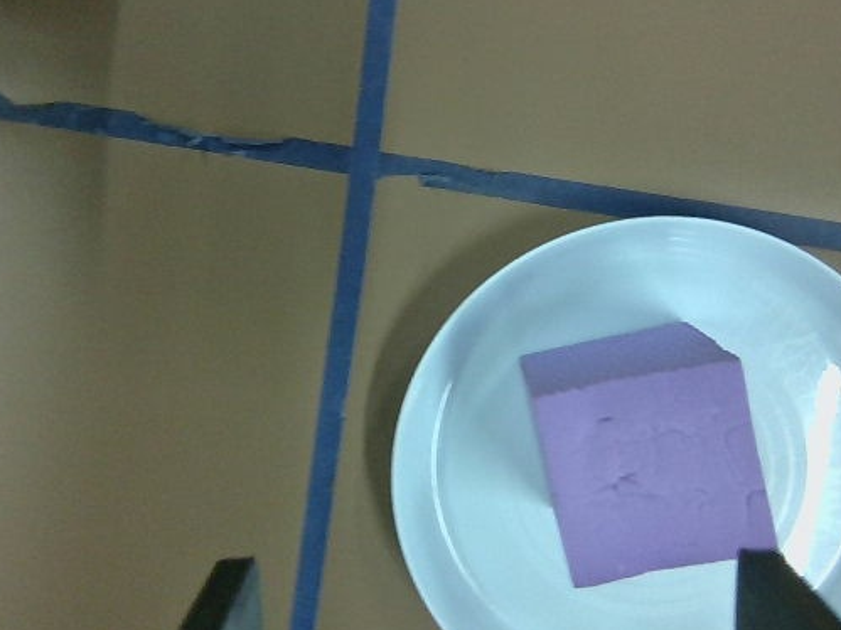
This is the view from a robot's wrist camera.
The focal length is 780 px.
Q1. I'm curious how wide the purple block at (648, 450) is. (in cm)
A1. 6.2 cm

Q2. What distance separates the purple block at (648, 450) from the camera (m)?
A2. 0.233 m

